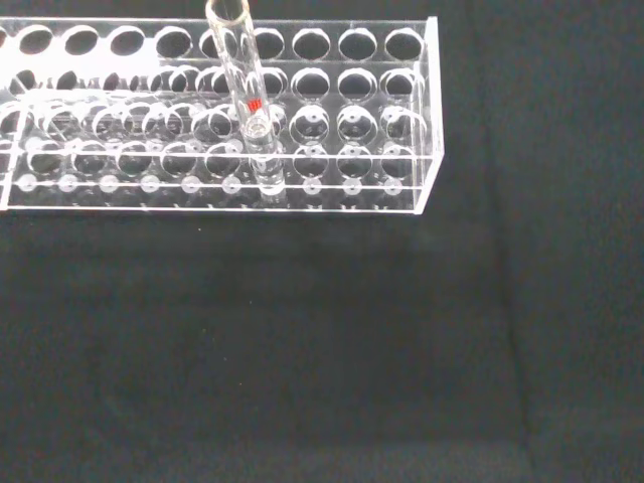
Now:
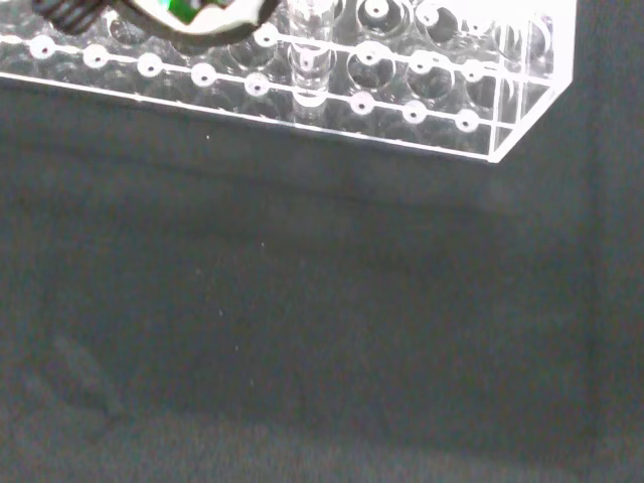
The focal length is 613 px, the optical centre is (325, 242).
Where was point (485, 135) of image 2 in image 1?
[409, 196]
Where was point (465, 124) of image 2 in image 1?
[392, 190]
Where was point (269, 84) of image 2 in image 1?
[240, 184]
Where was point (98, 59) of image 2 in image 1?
[110, 186]
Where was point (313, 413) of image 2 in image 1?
[306, 425]
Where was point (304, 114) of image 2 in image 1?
[270, 201]
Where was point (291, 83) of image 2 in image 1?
[256, 181]
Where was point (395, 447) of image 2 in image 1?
[374, 442]
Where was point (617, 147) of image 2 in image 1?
[510, 189]
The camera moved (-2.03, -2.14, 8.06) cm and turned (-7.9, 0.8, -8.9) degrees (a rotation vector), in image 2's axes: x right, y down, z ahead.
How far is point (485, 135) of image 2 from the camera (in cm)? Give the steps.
Same point in image 1: (409, 196)
Lens distortion: small
Without the rotation = (409, 196) rotated by (7.9, -0.8, 8.9) degrees = (415, 123)
Shift in x = 415 - 485 = -70 px
Pixels from centre = 415 - 325 = 90 px
Depth = (focal length × move right - pixels from centre × move ahead) / shift = (613 × (-2.03) - 90 × 8.06) / (-70) = (-1244.39 - 725.4) / (-70) = -1969.79 / (-70) = 28.1 cm
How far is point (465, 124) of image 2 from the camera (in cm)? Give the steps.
Same point in image 1: (392, 190)
Lens distortion: small
Without the rotation = (392, 190) rotated by (7.9, -0.8, 8.9) degrees = (399, 114)
Shift in x = 399 - 465 = -66 px
Pixels from centre = 399 - 325 = 74 px
Depth = (focal length × move right - pixels from centre × move ahead) / shift = (613 × (-2.03) - 74 × 8.06) / (-66) = (-1244.39 - 596.44) / (-66) = -1840.83 / (-66) = 27.9 cm
